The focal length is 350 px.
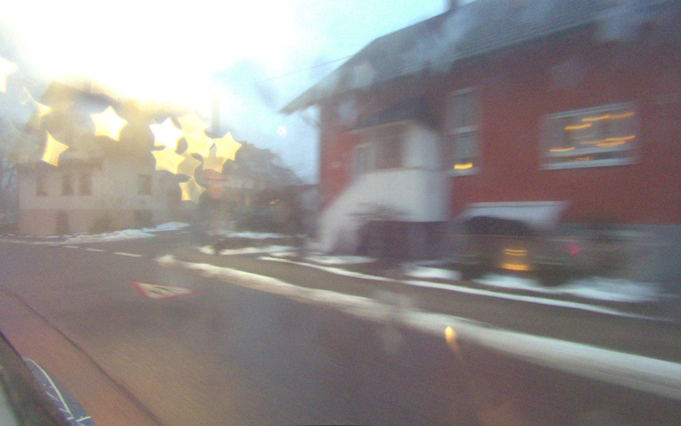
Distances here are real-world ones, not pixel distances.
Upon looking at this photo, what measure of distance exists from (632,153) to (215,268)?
9.79m

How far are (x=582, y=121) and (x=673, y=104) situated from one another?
1449 millimetres

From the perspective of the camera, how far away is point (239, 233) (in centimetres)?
1291

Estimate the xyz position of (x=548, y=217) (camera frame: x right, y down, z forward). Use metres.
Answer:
(4.81, 0.11, 7.95)

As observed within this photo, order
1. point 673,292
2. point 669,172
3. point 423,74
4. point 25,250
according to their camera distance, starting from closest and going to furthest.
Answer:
point 423,74
point 673,292
point 669,172
point 25,250

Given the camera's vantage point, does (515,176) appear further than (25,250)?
No

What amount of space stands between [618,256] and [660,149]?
2541 mm

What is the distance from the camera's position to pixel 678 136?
6722 mm

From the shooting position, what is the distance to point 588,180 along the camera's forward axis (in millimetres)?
7639

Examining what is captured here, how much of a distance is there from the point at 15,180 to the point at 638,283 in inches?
1583

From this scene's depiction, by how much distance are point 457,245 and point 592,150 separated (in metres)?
3.67

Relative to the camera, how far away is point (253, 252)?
39.0 feet

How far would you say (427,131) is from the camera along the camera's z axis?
8.99 m

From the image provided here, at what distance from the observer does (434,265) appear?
7857 millimetres

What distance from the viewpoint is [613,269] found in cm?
598

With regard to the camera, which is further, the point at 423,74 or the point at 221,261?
the point at 221,261

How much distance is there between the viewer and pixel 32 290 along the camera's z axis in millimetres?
7336

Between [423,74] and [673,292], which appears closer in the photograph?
[423,74]

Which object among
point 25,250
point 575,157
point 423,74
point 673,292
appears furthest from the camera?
point 25,250

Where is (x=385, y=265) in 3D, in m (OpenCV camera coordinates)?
(1.18, 1.23, 8.36)

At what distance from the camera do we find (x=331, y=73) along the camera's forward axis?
1.36m

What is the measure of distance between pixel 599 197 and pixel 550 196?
2.97 feet

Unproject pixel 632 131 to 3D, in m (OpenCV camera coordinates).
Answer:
(6.03, -1.58, 7.17)
